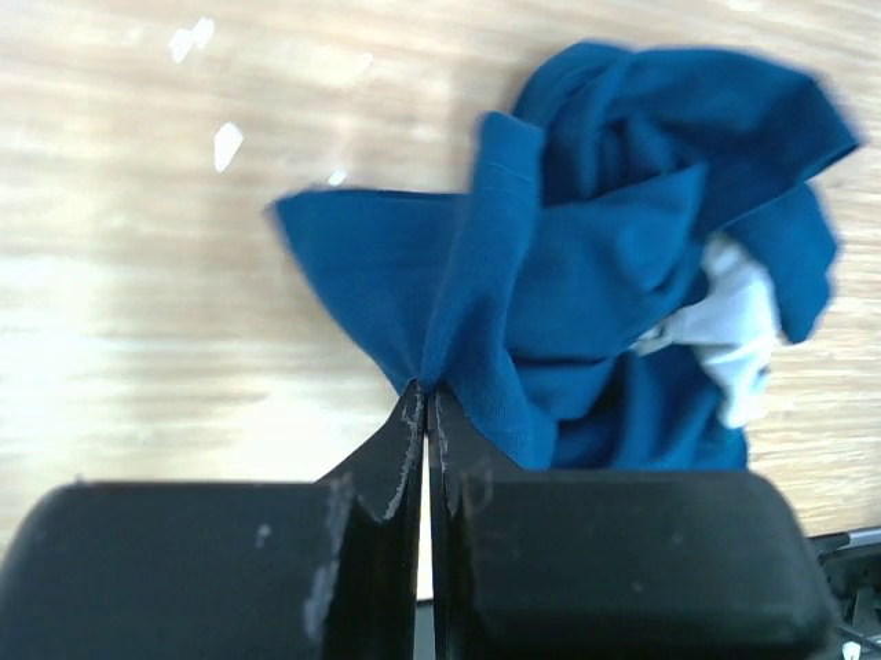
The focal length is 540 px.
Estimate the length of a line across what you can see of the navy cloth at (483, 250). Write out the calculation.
Actual span ≈ 22.5 cm
Opposite edges: (286, 240), (826, 270)
Span in the image = √((826 − 286)² + (270 − 240)²) = 541 px
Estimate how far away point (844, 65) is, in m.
0.332
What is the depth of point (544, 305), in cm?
20.9
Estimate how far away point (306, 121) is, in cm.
23.3
